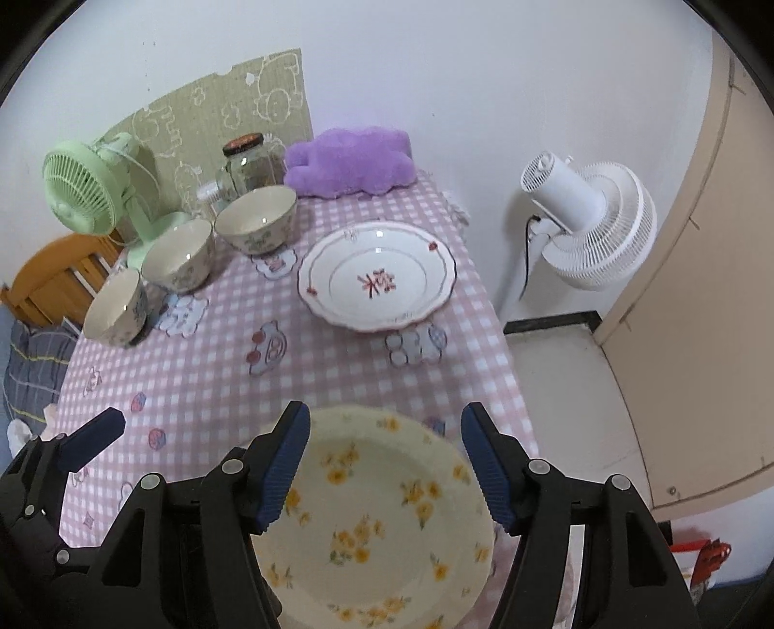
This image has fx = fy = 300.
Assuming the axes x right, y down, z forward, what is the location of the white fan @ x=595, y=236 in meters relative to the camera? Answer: [0.385, -0.173, 0.424]
